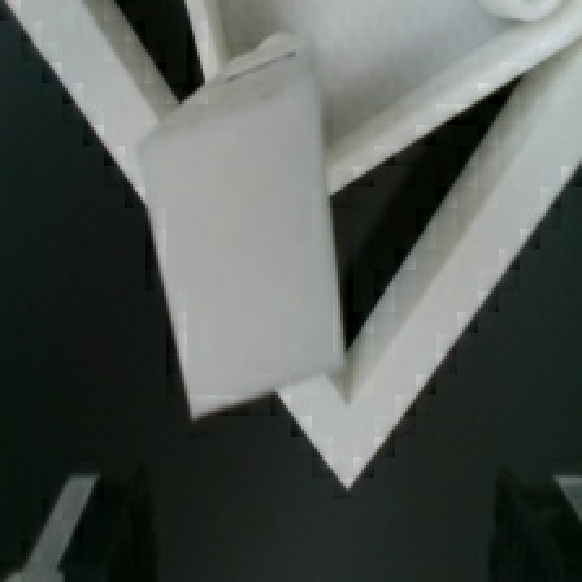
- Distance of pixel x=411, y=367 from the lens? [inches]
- 7.6 in
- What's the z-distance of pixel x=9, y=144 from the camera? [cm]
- 20.3 cm
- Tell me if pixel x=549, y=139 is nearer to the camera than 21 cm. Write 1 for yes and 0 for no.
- 1
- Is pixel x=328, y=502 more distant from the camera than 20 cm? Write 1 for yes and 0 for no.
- 1
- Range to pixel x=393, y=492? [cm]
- 24.2 cm
